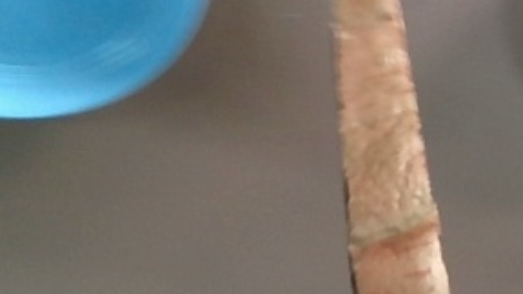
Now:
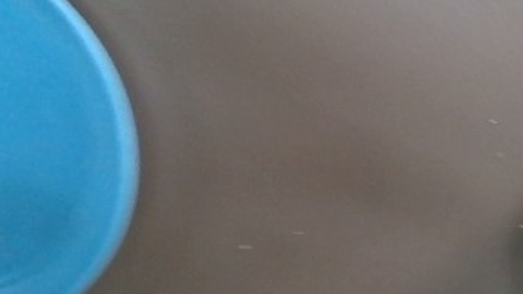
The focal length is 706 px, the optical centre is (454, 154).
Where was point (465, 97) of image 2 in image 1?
out of view
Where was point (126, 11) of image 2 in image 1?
out of view
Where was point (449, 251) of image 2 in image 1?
[454, 10]
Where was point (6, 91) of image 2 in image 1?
out of view
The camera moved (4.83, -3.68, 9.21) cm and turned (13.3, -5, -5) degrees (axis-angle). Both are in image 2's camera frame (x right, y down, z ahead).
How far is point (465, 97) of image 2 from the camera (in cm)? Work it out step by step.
In image 1: out of view, so can't triangulate
Depth ≈ 36.0 cm
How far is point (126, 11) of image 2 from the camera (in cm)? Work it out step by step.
In image 1: out of view, so can't triangulate
Depth ≈ 31.3 cm
